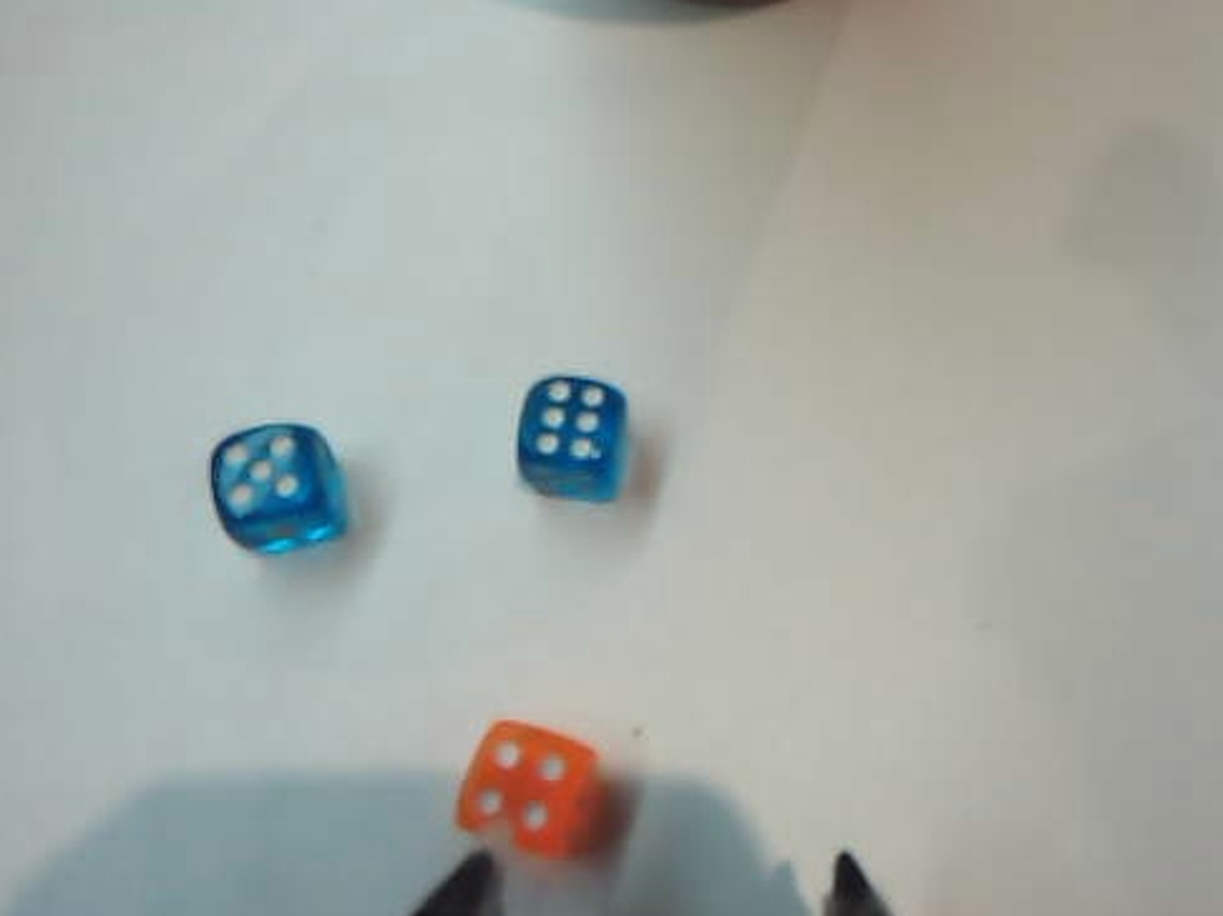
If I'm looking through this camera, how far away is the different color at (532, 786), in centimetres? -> 11.8 cm, roughly.
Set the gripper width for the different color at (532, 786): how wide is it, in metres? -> Probably around 0.016 m.
